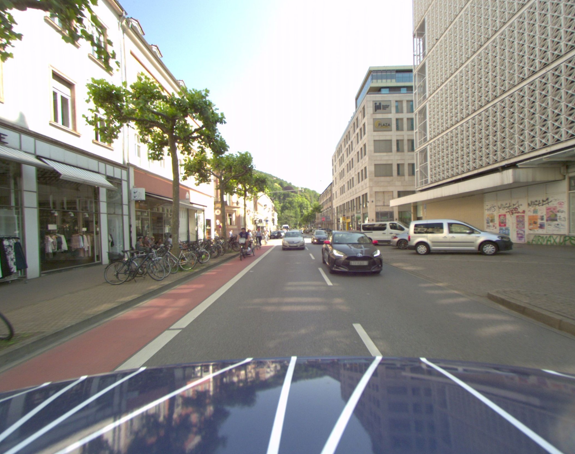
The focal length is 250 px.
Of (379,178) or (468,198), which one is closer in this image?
(468,198)

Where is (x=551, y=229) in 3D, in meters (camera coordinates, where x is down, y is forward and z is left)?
(0.15, 13.55, -14.68)

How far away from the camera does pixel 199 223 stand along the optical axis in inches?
1042

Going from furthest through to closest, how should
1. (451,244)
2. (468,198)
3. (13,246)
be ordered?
1. (468,198)
2. (451,244)
3. (13,246)

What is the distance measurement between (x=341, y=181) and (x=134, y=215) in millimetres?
61364

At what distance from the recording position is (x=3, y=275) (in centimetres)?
776

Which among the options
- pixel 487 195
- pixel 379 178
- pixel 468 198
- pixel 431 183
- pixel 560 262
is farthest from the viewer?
pixel 379 178

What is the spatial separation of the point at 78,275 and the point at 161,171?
11.2 meters

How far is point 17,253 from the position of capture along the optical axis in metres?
8.23

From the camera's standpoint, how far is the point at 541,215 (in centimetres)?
1412

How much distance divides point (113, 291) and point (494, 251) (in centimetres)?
1454

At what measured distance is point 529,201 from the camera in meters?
14.8

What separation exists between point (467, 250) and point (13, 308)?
15.8 m

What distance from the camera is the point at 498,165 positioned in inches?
632

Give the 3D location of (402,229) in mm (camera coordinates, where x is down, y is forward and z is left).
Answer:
(213, 18903, -8840)

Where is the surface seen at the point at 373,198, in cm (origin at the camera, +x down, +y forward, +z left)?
(-507, 4460, -1541)

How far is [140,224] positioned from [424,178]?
87.6ft

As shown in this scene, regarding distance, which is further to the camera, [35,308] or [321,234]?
[321,234]

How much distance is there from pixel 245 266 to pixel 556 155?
14909 millimetres

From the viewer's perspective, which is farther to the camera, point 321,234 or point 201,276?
point 321,234

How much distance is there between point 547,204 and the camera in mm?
13748

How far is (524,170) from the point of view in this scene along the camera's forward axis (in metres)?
12.9

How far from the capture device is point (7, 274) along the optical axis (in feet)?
25.9
